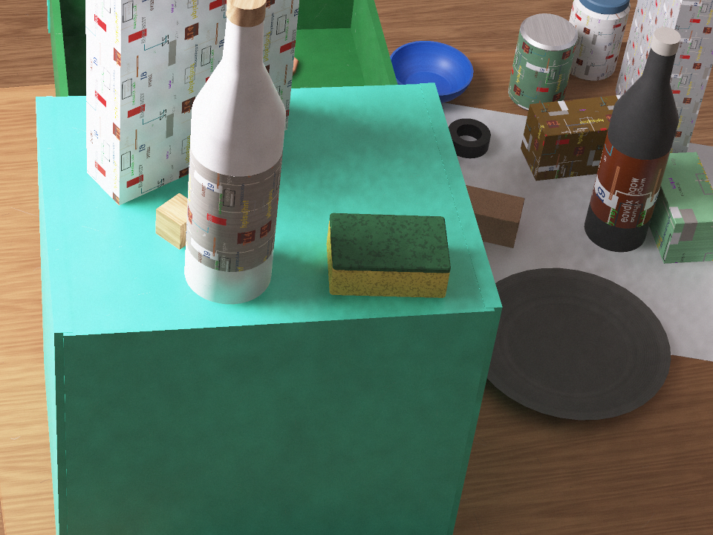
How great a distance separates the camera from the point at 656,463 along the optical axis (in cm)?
205.6

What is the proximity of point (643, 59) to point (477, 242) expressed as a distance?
28.07 inches

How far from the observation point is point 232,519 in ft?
5.945

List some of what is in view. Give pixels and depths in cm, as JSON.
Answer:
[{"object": "bottle", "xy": [235, 167], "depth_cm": 152.1}, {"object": "block", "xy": [173, 221], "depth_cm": 165.8}]

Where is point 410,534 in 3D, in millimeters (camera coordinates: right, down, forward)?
(53, 265, 1879)

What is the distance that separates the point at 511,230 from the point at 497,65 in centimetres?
34.5

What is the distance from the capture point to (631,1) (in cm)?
385.7

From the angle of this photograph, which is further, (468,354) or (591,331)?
(591,331)

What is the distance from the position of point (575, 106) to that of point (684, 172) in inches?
6.32

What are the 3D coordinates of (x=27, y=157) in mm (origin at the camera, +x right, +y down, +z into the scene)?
(-400, -134, 2301)

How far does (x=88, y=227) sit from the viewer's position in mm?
1683

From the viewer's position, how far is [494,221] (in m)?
2.246

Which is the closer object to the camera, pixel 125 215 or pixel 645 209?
pixel 125 215

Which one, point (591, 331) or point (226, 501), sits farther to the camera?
point (591, 331)

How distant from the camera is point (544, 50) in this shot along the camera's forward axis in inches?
93.54

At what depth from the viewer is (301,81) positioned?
6.693ft

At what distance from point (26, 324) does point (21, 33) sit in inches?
62.93

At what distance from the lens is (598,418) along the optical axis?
207.2cm
